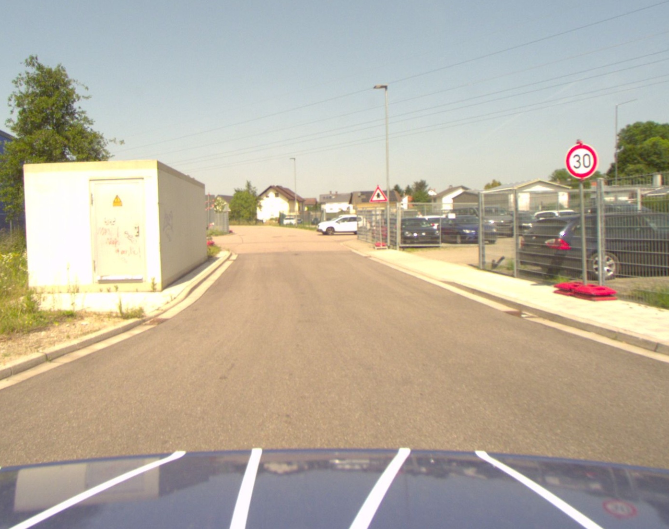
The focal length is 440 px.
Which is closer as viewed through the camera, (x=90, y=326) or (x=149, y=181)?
(x=90, y=326)

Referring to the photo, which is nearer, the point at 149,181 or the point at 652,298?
the point at 652,298

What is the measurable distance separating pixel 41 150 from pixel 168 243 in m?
13.4

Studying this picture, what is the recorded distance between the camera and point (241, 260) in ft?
59.4

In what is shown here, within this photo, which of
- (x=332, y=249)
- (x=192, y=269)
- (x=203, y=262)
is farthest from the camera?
(x=332, y=249)

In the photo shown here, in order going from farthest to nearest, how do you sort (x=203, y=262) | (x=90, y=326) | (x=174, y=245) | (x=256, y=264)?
(x=256, y=264), (x=203, y=262), (x=174, y=245), (x=90, y=326)

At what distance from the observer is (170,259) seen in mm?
9938

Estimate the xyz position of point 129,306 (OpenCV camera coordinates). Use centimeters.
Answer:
(-422, 86, 841)

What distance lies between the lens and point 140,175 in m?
8.71

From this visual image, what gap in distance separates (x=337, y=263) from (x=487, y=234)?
18.9 ft

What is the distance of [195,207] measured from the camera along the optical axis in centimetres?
1351

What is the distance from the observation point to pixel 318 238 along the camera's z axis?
101 feet

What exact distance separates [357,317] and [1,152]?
23.8 metres

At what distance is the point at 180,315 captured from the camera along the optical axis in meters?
8.15

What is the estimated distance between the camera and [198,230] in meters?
13.9

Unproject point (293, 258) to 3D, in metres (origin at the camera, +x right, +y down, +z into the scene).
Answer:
(-1.91, -0.30, 18.87)

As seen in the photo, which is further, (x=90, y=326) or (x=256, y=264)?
(x=256, y=264)

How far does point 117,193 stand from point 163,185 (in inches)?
42.7

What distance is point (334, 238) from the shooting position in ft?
99.8

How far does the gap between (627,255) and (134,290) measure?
29.9 ft

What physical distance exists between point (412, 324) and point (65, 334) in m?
5.49

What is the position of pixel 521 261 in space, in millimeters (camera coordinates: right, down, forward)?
(4122, -120, 10959)

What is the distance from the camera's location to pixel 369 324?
24.3 ft
